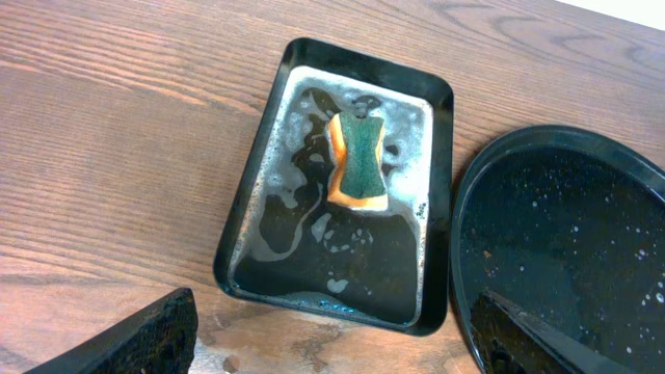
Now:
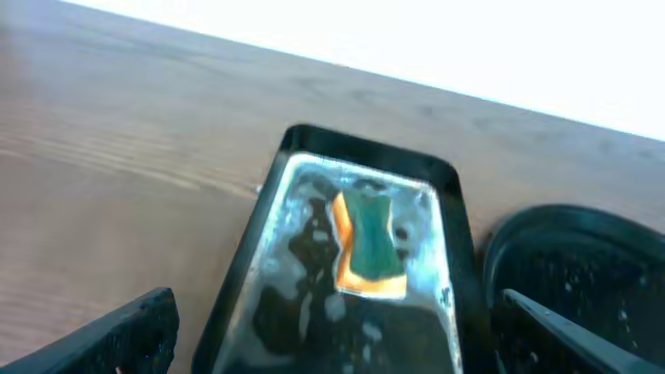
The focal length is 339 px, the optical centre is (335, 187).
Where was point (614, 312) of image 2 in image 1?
[568, 226]
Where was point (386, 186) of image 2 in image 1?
[384, 102]
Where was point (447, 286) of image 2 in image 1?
[424, 201]
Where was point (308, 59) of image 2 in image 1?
out of view
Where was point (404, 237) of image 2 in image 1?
[395, 153]
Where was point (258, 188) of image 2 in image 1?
[262, 104]
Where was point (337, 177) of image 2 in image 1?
[337, 92]
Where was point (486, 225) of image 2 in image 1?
[474, 144]
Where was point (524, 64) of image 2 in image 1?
out of view
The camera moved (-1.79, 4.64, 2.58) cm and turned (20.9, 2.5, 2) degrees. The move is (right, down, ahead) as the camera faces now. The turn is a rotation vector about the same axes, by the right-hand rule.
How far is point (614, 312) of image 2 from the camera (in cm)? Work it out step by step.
Same point in image 1: (568, 226)
Lens distortion: small
With the camera's turn undone = (568, 226) rotated by (-20.9, -2.5, -2) degrees = (575, 351)
Disparity in x = 575 - 614 = -39 px
Pixels from centre = 575 - 335 = 240 px
Depth = (focal length × move right - pixels from centre × move ahead) / disparity = (339 × (-1.79) - 240 × 2.58) / (-39) = (-606.81 - 619.2) / (-39) = -1226.01 / (-39) = 31.4 cm
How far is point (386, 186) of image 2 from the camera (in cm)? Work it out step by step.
Same point in image 1: (384, 102)
Lens distortion: small
With the camera's turn undone = (384, 102) rotated by (-20.9, -2.5, -2) degrees = (367, 226)
Disparity in y = 226 - 186 = 40 px
Pixels from centre = 226 - 187 = 39 px
Depth = (focal length × move down - pixels from centre × move ahead) / disparity = (339 × 4.64 - 39 × 2.58) / 40 = (1572.96 - 100.62) / 40 = 1472.34 / 40 = 36.8 cm
